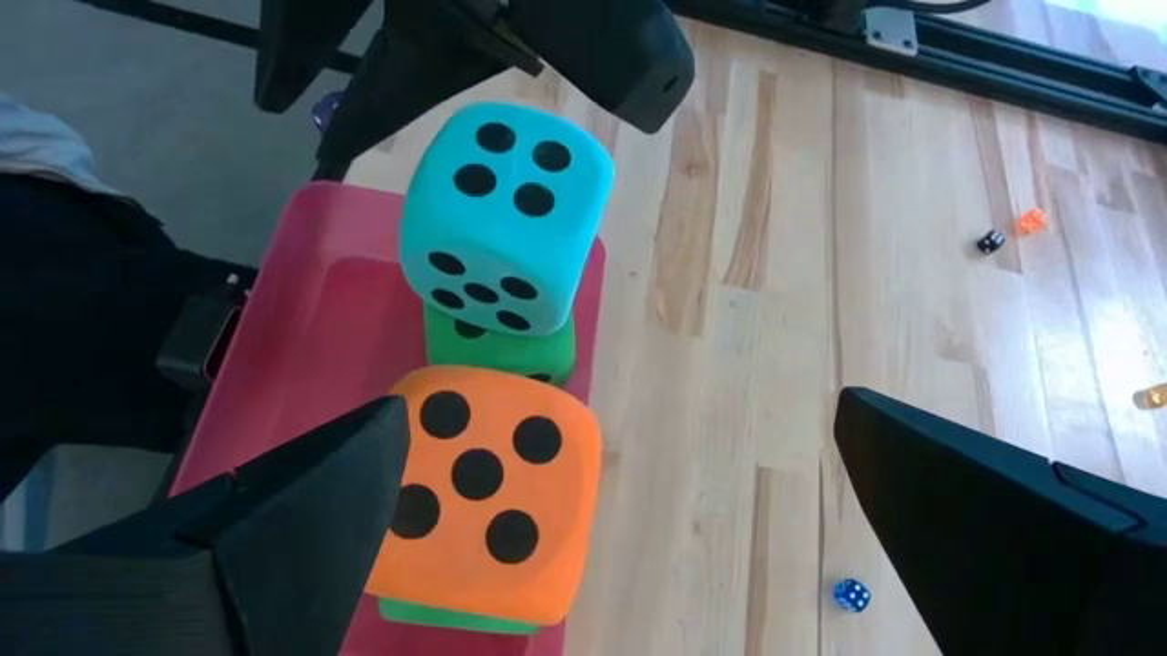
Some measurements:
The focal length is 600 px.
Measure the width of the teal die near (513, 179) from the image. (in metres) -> 0.076 metres.
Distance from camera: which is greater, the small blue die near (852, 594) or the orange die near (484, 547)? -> The small blue die.
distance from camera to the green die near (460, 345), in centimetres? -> 30.1 centimetres.
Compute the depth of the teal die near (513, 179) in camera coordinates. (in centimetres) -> 24.8 centimetres.
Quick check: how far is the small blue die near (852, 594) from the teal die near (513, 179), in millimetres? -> 306 millimetres.
